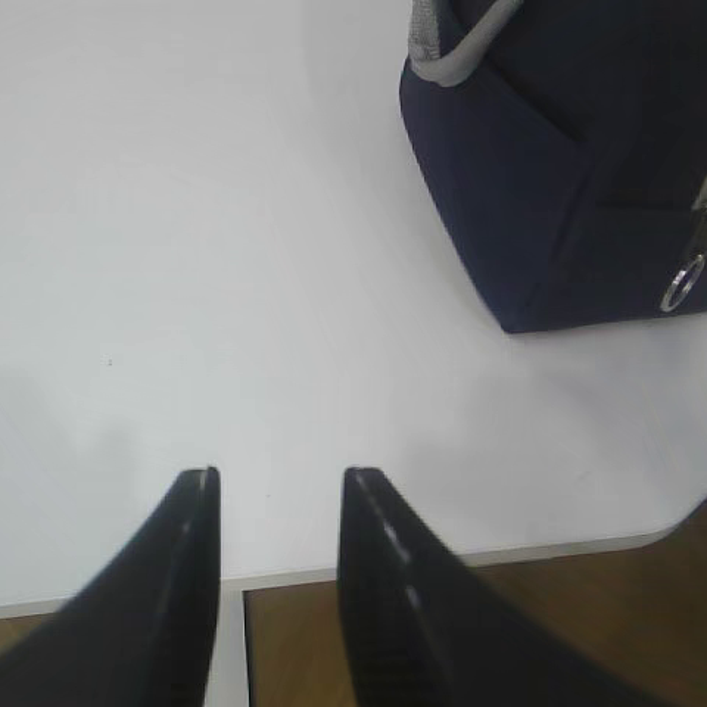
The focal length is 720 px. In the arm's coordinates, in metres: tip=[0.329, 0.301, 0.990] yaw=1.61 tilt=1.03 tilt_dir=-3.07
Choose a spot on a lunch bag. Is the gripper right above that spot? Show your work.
Lunch bag: pixel (575, 164)
Where the gripper would land: below the image
Offset right in the image ≈ 0.122 m
Offset up in the image ≈ 0.198 m
Image right, in the arm's axes = (cos(yaw), sin(yaw)) = (cos(1.61), sin(1.61)) = (-0.039, 0.999)
Image up, in the arm's axes = (-sin(yaw), cos(yaw)) = (-0.999, -0.039)
Move = offset right × image right + offset up × image up = 0.122 × (-0.039, 0.999) + 0.198 × (-0.999, -0.039) = (-0.203, 0.114) m
New position = tip + move = (0.329, 0.301) + (-0.203, 0.114) = (0.126, 0.415) m
Length of the move = √((-0.203)² + 0.114²) = 0.233 m
Lined up (within 0.02 m)? 0.233 ≥ 0.02, so no
